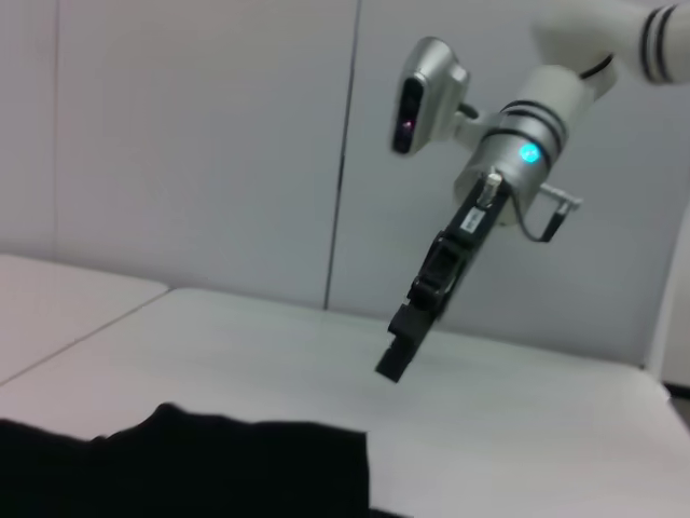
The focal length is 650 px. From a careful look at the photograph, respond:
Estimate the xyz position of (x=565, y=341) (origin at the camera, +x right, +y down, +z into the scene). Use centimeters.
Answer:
(27.6, 9.6, 80.2)

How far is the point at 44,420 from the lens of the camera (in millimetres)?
502

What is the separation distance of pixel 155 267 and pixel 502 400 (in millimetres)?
494

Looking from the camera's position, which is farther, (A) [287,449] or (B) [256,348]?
(B) [256,348]

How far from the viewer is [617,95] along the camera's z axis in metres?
0.735

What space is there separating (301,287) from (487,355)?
0.834 feet

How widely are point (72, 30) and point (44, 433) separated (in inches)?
22.06

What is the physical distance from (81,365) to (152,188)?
1.062 ft

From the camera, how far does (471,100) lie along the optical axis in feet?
2.515

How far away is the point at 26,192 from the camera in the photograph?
89.7 cm

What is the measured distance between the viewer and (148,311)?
765mm

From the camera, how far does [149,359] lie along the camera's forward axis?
0.632 meters

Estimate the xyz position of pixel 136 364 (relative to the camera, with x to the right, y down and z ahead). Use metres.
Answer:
(-0.188, 0.095, 0.618)

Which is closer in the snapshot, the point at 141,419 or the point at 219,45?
the point at 141,419

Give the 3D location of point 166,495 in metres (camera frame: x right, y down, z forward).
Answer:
(-0.109, 0.149, 0.422)

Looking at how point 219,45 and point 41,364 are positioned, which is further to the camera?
point 219,45

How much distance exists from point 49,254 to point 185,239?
7.96 inches

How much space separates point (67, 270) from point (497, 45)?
614 millimetres

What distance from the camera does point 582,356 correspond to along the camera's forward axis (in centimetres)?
79.8

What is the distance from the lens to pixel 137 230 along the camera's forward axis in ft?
2.894

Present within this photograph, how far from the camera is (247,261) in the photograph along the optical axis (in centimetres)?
86.4
